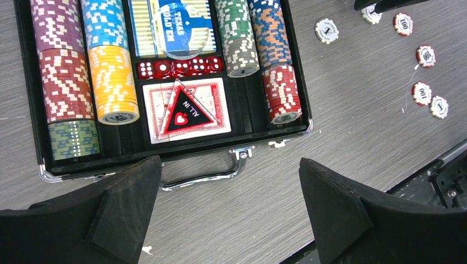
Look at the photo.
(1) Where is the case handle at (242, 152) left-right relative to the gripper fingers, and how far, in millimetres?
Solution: 14 right
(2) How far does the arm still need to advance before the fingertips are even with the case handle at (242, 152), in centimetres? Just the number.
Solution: 7.8
